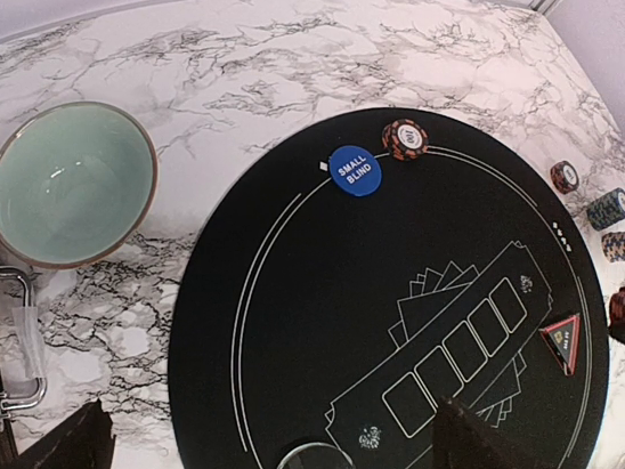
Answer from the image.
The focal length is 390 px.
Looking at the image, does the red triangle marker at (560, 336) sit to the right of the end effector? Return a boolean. True
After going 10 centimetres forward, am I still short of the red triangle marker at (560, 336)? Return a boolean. True
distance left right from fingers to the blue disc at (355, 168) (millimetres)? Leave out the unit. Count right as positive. 75
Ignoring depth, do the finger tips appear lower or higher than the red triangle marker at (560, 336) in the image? Lower
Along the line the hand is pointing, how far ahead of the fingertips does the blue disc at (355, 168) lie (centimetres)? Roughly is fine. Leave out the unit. 26
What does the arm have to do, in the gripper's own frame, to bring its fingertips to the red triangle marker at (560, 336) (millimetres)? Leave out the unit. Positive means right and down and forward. [300, 142, 170]
